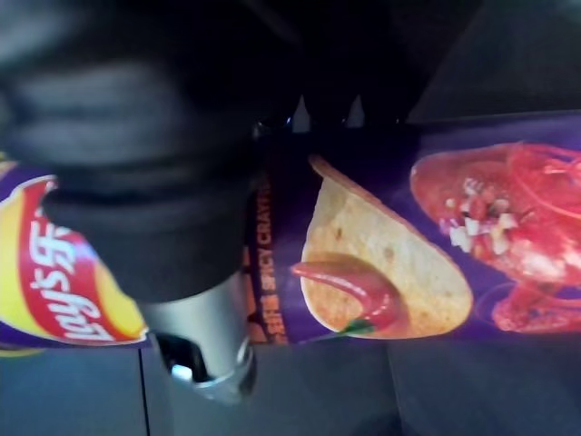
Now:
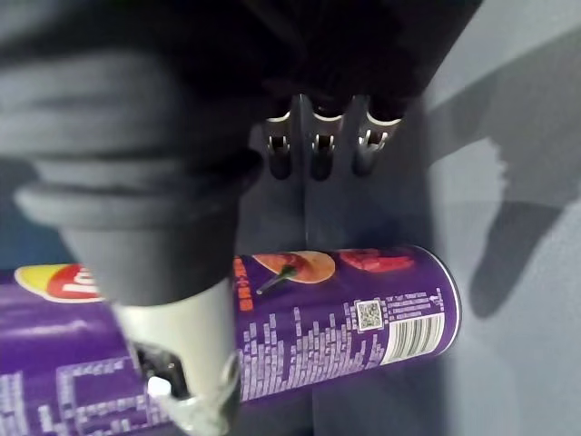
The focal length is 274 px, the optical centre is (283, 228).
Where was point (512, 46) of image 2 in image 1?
out of view
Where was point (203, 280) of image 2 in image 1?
on the gripper
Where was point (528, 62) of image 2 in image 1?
out of view
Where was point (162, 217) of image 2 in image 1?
on the gripper
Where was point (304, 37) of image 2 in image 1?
on the gripper
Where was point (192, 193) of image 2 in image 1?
on the gripper
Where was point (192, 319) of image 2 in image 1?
on the gripper
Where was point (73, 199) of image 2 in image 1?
moved
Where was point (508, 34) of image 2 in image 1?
out of view
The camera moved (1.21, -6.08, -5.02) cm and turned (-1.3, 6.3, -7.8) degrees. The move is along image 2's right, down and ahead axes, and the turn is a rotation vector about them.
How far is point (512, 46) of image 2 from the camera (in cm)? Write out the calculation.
In image 1: out of view, so can't triangulate
Depth ≈ 12.3 cm
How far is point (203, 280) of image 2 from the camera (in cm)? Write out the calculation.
In image 1: it moves with the camera, so can't triangulate
Depth ≈ 6.6 cm
